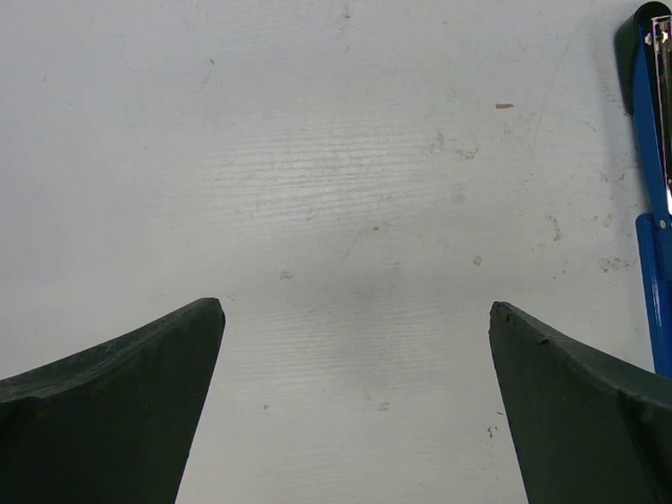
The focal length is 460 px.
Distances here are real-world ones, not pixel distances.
Judging from the image, how far is the point at (476, 182) from the point at (504, 68)? 8.1 centimeters
How far away from the viewer does the point at (476, 182) sit? 31.7 centimeters
Estimate the distance from the camera to the point at (244, 124). 31.9 centimeters
Depth to the point at (336, 300), please. 32.8 centimeters
What's the depth of the point at (667, 310) in this frame? 30.8 centimeters
Can you measure the point at (667, 310) to the point at (244, 124)? 32.9 centimeters
Taking depth into account, what's the distance between the point at (407, 471) and the point at (336, 300)? 14.2 centimeters
